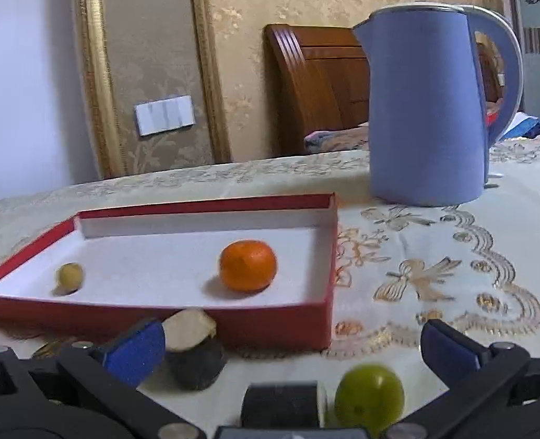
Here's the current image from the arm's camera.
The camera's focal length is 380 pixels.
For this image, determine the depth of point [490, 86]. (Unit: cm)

~210.2 cm

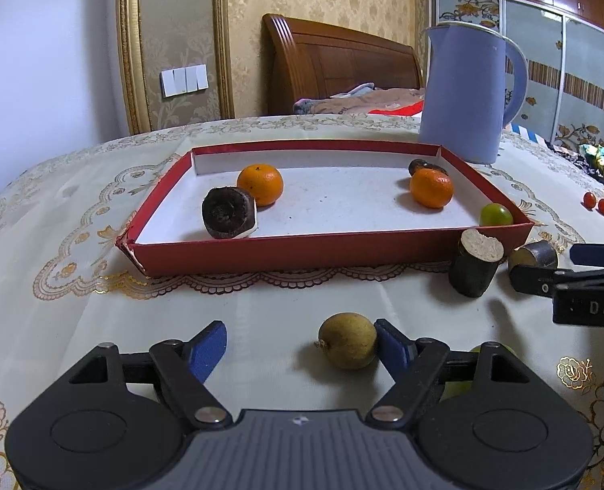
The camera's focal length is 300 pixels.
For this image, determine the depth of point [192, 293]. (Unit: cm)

~18.7 cm

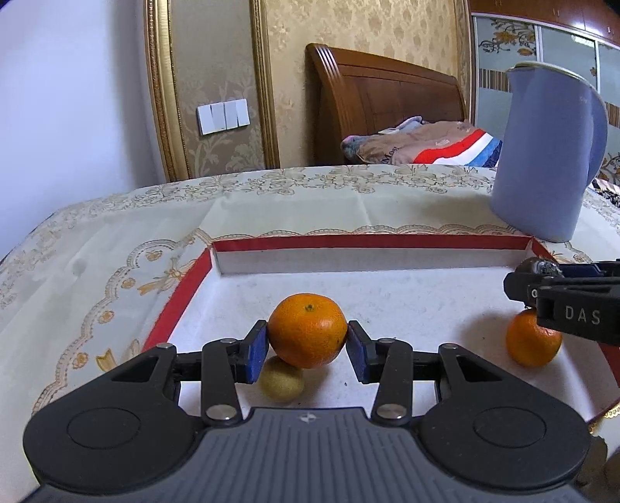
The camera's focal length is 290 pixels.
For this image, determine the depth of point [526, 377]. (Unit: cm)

~14.3 cm

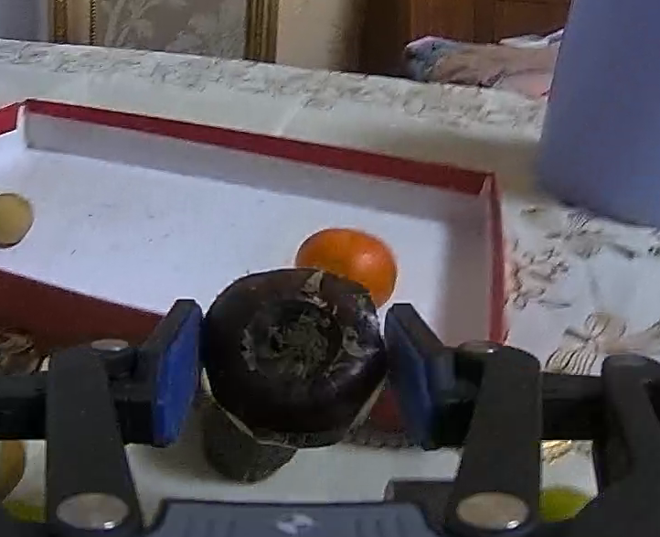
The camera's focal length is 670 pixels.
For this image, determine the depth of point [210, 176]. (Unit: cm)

~41.2 cm

